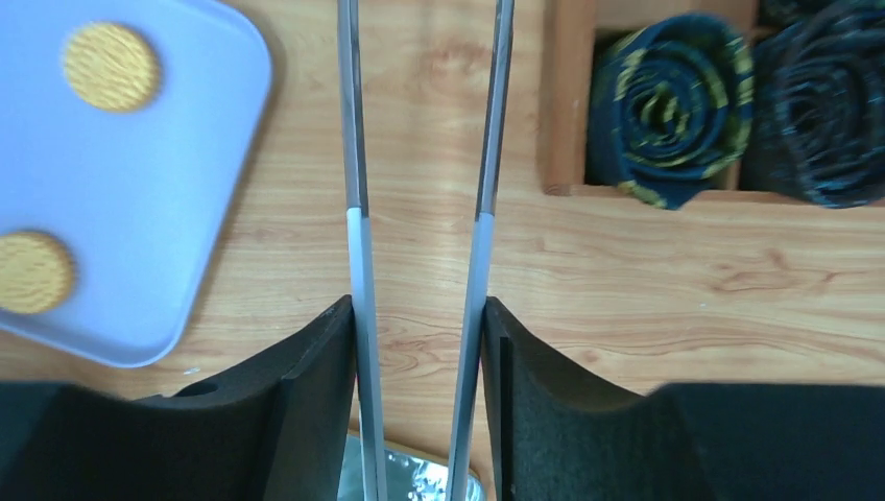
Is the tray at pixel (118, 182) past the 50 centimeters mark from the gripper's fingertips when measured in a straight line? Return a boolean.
false

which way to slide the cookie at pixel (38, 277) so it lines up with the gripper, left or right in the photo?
right

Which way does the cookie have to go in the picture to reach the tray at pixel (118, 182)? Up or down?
up

